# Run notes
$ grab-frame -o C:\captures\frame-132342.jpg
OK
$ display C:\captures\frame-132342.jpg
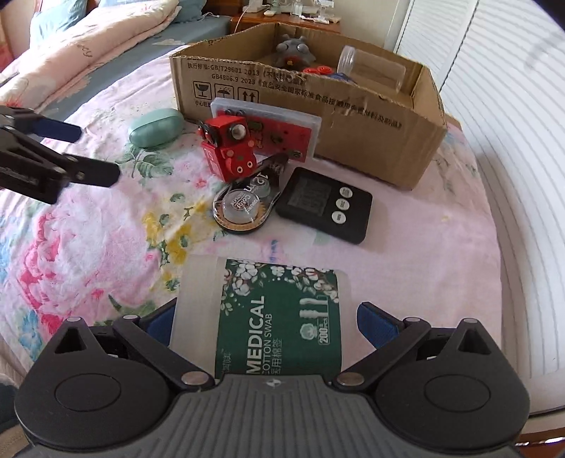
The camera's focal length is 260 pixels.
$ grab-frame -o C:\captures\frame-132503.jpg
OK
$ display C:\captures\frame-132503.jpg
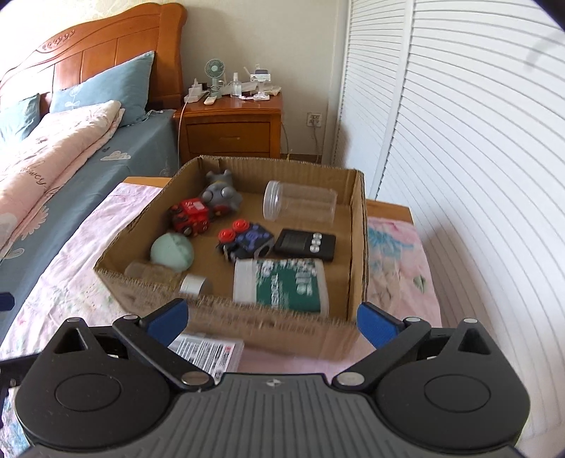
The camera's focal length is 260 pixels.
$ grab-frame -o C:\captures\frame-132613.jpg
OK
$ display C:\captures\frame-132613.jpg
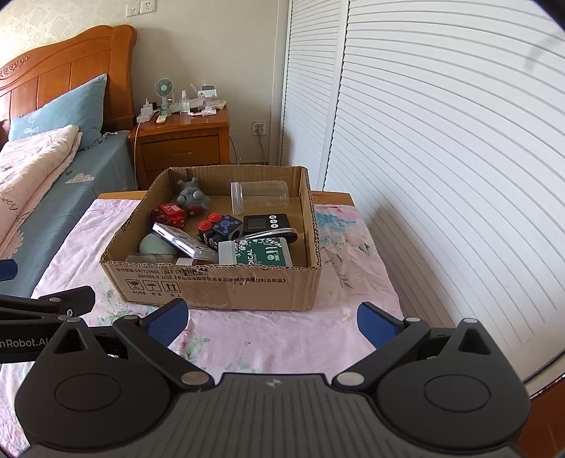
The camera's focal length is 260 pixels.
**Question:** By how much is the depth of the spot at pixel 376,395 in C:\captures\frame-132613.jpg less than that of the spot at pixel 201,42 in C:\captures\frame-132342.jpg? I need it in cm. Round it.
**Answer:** 16 cm.

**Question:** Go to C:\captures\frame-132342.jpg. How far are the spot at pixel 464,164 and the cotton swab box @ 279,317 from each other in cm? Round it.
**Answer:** Approx. 32 cm.

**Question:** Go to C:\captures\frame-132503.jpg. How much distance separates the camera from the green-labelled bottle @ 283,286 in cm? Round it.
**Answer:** Approx. 23 cm.

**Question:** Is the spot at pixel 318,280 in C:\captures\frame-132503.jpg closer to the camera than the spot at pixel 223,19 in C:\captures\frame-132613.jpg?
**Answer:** Yes.

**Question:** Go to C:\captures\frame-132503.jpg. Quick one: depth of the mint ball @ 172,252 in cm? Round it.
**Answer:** Approx. 28 cm.

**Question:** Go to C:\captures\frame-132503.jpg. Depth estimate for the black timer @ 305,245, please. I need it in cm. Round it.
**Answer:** Approx. 30 cm.

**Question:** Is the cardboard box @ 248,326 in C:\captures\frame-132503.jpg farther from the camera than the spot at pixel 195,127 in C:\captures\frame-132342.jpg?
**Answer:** No.

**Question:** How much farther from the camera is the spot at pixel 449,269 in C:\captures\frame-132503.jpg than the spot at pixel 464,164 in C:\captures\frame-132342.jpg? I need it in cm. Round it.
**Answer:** 15 cm.

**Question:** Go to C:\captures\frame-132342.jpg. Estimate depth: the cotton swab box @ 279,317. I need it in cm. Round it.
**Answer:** Approx. 11 cm.

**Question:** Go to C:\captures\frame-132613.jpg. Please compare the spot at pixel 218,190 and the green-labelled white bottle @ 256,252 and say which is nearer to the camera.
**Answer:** The green-labelled white bottle @ 256,252.

